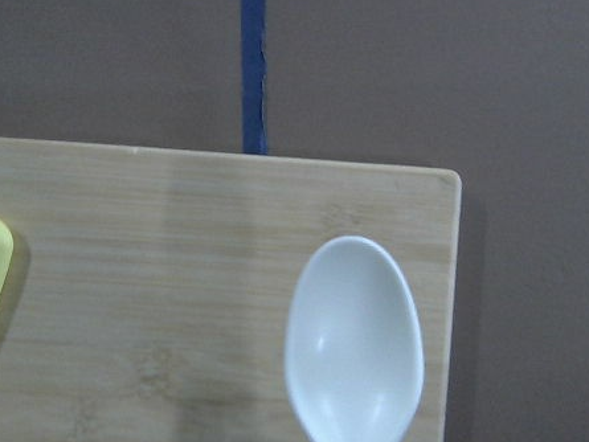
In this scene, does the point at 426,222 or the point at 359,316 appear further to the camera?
the point at 426,222

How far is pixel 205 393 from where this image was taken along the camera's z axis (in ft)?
0.780

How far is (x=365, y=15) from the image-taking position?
255 mm

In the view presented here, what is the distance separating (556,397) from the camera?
24.9cm

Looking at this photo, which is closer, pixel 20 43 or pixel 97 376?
pixel 97 376

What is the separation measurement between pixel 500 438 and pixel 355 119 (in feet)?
0.471

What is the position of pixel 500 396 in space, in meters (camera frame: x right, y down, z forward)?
(0.084, 0.072, 0.249)

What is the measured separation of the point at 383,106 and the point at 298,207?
0.057 meters

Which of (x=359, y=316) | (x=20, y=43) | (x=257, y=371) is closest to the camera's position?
(x=359, y=316)

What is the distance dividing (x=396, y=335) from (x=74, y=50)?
0.183 metres

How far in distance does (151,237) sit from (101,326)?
3.9 centimetres

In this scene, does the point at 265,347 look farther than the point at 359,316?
Yes

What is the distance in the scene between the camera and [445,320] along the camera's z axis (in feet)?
0.777

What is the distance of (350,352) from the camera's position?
159mm

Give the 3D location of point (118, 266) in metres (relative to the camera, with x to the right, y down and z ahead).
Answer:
(-0.068, 0.018, 0.240)

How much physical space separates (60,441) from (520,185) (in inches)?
8.22

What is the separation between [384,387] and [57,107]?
182 mm

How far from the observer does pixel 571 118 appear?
0.826ft

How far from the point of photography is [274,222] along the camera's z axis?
23.9cm

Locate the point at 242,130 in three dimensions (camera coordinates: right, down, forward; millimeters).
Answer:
(-21, -37, 255)

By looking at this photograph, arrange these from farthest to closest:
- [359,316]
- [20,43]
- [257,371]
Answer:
1. [20,43]
2. [257,371]
3. [359,316]

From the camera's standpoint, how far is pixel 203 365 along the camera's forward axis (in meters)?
0.238

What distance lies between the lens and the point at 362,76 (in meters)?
0.255
